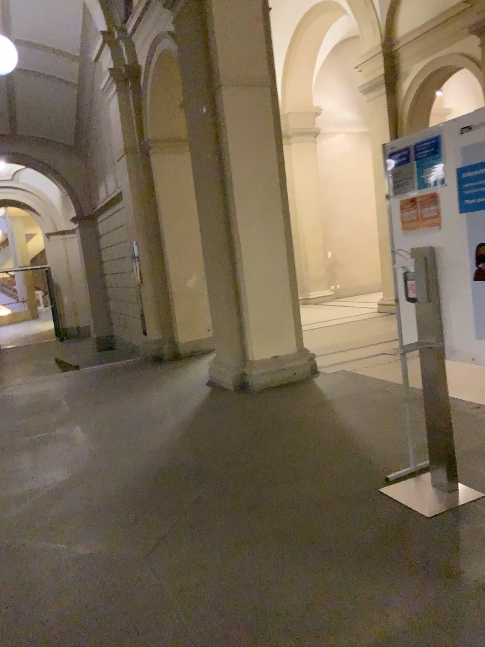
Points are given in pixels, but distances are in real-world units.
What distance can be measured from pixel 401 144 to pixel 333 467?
200 cm

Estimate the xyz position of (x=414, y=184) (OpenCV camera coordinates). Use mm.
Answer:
(919, -701, 2850)

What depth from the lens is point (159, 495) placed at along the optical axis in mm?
3312

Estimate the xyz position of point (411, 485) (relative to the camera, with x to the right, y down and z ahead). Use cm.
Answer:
(96, 95, 301)

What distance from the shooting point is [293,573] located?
2355 millimetres

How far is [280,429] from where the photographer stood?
4270 millimetres

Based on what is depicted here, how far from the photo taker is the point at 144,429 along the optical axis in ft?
15.3

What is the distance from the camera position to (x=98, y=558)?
266 cm

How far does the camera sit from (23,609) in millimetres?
2322

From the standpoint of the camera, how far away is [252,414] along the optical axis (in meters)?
4.73

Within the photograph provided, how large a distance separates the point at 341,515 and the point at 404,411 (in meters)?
0.80

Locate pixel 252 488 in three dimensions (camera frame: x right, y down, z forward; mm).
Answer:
(69, 1047, 3279)

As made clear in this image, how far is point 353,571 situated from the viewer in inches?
91.4

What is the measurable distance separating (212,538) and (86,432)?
2410mm

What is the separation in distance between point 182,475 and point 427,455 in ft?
5.16

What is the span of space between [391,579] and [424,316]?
1.32 metres

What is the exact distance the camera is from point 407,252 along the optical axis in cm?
292

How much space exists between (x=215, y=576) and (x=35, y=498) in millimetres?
1635
